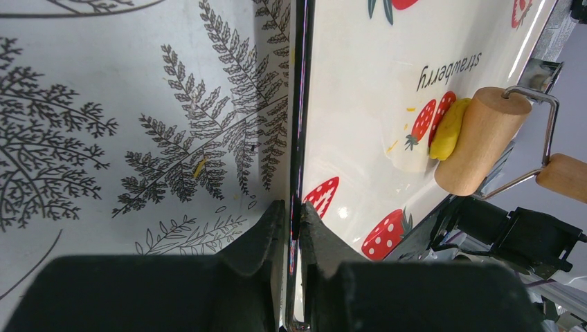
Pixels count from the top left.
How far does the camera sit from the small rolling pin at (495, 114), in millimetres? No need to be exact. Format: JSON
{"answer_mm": 221}

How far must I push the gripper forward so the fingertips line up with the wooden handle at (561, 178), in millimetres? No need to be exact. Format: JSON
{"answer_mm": 62}

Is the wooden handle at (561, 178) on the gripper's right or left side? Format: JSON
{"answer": "right"}

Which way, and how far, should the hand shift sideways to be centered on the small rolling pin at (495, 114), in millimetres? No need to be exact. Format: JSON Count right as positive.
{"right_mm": 153}

